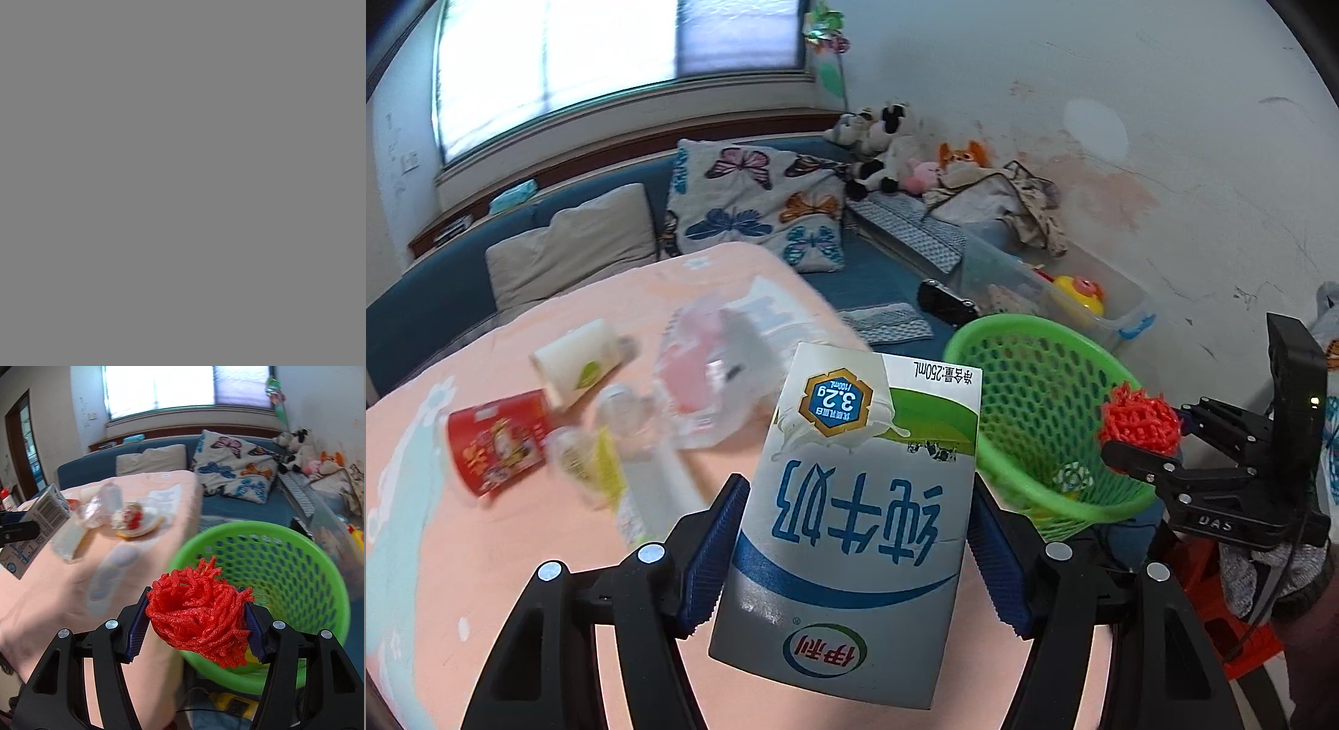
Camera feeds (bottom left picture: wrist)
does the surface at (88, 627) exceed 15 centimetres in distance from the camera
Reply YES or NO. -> YES
